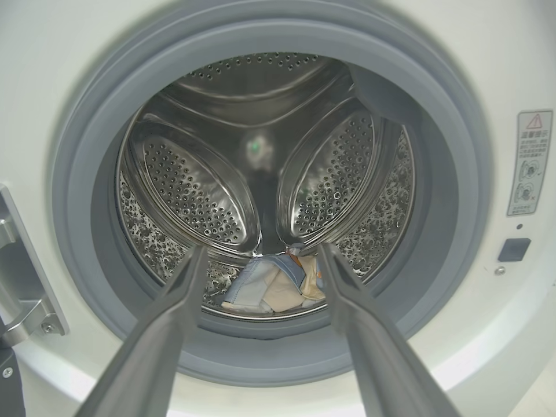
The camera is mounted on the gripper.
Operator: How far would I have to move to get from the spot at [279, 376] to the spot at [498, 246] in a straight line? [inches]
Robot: 8.8 inches
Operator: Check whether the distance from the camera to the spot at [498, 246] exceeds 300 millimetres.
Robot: nope
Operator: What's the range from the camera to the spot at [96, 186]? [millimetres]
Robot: 168 millimetres
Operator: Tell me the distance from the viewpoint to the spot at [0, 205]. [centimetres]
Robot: 15.8 centimetres
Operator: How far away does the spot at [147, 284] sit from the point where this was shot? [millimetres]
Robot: 262 millimetres
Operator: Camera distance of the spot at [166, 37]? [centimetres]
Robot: 12.9 centimetres
